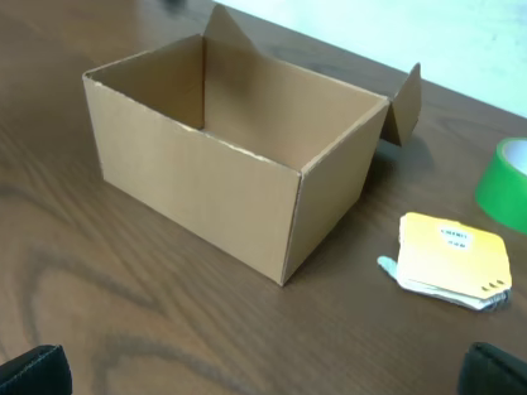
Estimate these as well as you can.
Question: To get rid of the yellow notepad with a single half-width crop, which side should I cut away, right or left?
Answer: Right.

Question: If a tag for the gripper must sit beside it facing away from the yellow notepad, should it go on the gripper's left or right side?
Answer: Left.

